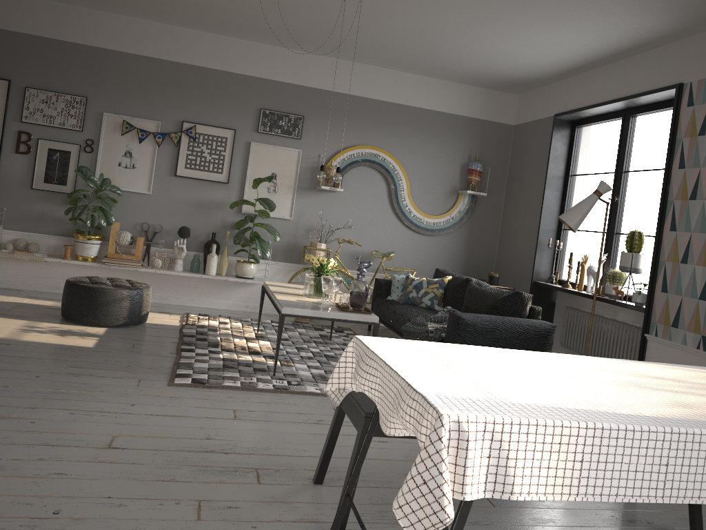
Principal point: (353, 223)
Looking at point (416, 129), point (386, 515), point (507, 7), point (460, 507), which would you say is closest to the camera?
point (460, 507)

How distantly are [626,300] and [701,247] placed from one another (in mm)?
847

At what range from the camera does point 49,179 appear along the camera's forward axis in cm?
635

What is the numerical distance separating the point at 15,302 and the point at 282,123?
127 inches

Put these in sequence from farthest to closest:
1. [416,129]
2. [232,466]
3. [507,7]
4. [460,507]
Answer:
1. [416,129]
2. [507,7]
3. [232,466]
4. [460,507]

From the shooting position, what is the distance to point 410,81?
285 inches

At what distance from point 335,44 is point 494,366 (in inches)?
203

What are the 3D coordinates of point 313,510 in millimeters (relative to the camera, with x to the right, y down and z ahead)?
(-159, 1153, 2453)

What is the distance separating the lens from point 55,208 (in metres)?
6.39

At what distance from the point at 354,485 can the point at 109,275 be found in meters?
5.18

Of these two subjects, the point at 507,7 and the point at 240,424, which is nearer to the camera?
the point at 240,424

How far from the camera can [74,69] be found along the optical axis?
6388 millimetres

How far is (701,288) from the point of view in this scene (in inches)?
175

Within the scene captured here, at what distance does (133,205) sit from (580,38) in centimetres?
473

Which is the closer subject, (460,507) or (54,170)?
(460,507)

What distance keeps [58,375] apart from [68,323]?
4.97 feet

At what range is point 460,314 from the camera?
462 cm

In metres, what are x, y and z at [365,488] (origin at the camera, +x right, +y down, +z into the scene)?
(0.05, 1.18, 2.71)

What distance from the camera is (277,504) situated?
2462 millimetres

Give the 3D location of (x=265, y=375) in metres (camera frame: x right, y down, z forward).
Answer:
(-0.61, 1.06, 4.27)

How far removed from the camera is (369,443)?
208 cm

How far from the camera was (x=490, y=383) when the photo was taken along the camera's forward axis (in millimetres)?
1674

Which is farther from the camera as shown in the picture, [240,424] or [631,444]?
[240,424]
